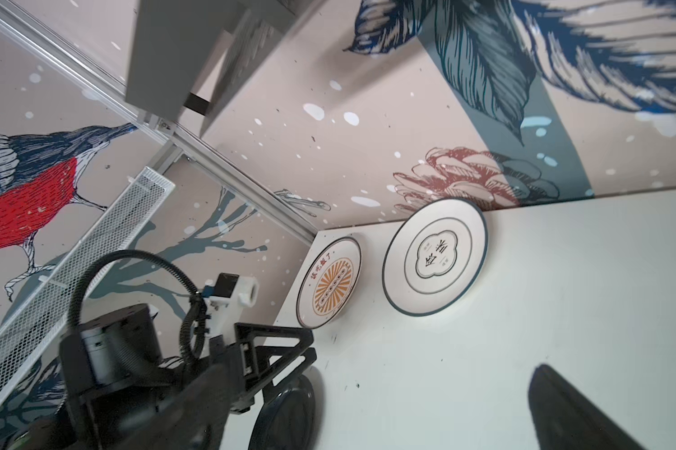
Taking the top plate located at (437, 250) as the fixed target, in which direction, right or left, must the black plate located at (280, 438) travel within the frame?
right
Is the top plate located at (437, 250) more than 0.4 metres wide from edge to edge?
no
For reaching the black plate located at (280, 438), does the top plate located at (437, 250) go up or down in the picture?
down
